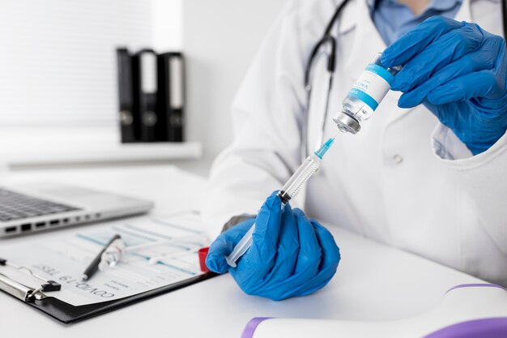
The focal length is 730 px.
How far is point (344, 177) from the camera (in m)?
1.199
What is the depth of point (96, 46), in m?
2.330
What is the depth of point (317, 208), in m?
1.296
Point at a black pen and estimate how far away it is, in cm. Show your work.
Location: (97, 261)
Edge pixels: (83, 280), (117, 234)
Span in pixels = sqrt((117 - 83)^2 + (280 - 234)^2) = 57 px
Real span ≈ 6.7 cm
Depth = focal length * real span / span in pixels = 730 * 6.7 / 57 = 85.8 cm
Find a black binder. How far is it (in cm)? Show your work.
Location: (125, 98)
Edge pixels: (122, 48), (129, 142)
Span in pixels = sqrt((129 - 122)^2 + (142 - 48)^2) = 94 px
Real span ≈ 27.6 cm
Depth = focal length * real span / span in pixels = 730 * 27.6 / 94 = 214.3 cm
